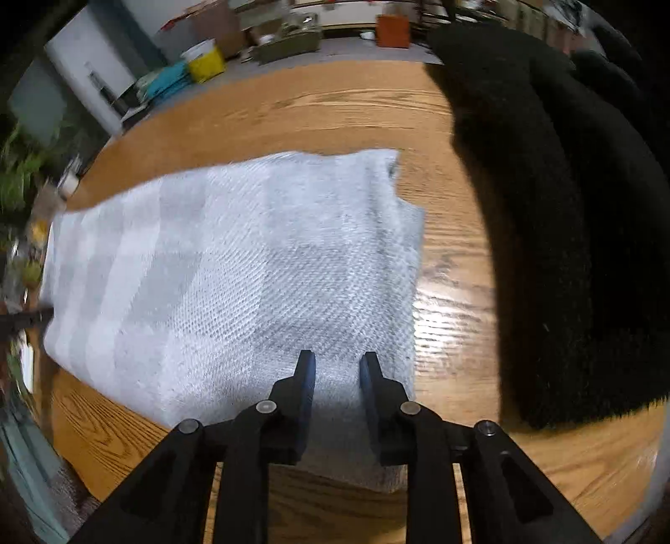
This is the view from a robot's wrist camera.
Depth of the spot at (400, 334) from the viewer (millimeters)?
138 mm
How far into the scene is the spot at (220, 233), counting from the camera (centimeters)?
18.3 cm
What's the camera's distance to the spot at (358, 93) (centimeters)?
24.9 cm
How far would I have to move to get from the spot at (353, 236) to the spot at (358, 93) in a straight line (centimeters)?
22.7 cm
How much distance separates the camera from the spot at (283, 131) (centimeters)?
23.7 cm
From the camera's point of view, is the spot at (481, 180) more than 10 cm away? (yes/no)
yes
